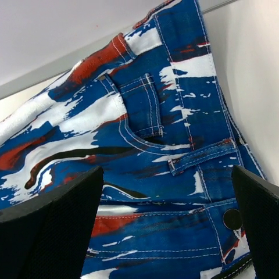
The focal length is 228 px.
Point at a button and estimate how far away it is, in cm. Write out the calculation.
Position in the image: (233, 219)
Edges: (230, 209), (234, 229)
Size in pixels = sqrt((234 - 230)^2 + (229 - 209)^2) = 20 px
Physical size: about 1.6 cm
Distance from the camera = focal length * physical size / size in pixels = 228 * 1.6 / 20 = 18.2 cm
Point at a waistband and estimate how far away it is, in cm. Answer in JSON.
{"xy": [213, 229], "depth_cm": 18.7}
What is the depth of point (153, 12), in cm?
18.8
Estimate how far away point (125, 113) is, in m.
0.217
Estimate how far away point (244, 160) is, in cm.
19.4
